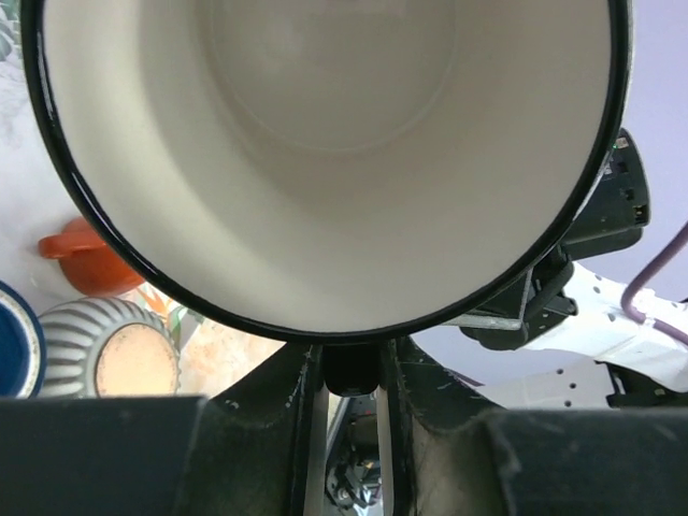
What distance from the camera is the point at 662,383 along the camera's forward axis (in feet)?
1.30

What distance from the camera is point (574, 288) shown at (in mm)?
330

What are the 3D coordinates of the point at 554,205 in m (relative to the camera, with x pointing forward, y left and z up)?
(0.088, -0.040, 0.010)

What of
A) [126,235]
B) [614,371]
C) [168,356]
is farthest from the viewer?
[614,371]

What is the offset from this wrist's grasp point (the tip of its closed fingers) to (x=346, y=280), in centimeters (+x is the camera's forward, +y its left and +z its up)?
(-4.4, 0.2, 1.4)

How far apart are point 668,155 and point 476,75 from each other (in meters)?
0.70

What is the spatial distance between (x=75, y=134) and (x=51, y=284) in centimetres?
28.5

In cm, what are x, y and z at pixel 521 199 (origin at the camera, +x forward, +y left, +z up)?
(9.4, -3.6, 1.2)

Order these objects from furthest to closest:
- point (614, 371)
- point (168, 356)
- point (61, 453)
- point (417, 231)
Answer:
1. point (614, 371)
2. point (168, 356)
3. point (417, 231)
4. point (61, 453)

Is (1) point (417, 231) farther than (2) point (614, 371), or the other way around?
(2) point (614, 371)

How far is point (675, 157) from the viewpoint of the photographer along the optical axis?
65.0 cm

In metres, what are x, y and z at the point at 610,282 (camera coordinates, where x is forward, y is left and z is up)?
(0.356, -0.207, -0.019)

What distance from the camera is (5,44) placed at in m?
0.33

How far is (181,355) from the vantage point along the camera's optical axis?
41.5 centimetres

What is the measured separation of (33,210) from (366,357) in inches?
11.98

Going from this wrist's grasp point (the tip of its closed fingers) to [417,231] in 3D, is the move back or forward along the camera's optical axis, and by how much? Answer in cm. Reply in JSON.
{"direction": "back", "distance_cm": 4.1}

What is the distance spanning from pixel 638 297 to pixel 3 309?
0.41 meters

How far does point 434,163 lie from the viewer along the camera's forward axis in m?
0.12

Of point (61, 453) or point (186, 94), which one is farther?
point (186, 94)

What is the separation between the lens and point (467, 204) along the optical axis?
10.4 centimetres

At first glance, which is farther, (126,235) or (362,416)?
(362,416)

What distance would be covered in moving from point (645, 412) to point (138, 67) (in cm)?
10.2

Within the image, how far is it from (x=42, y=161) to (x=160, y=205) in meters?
0.30

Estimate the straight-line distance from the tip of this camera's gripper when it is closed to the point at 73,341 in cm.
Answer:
18.0

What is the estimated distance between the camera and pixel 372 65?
120 mm

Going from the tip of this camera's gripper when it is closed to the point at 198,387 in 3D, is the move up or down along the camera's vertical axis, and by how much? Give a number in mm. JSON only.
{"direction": "down", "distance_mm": 98}

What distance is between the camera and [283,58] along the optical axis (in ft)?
0.39
